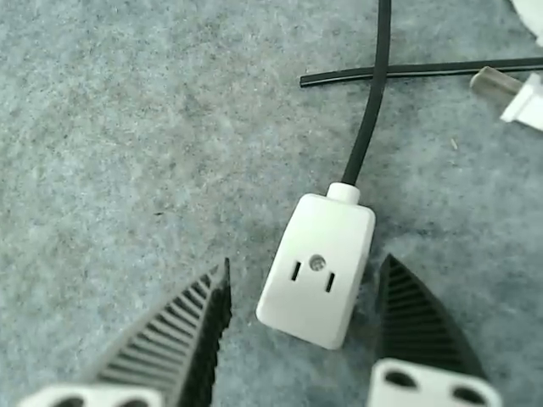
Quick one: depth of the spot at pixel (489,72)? 15.2 centimetres.
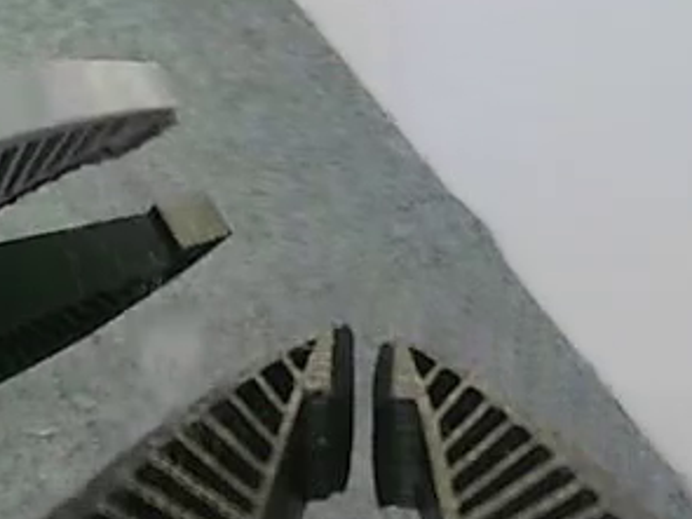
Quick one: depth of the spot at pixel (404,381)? 11.9 centimetres.
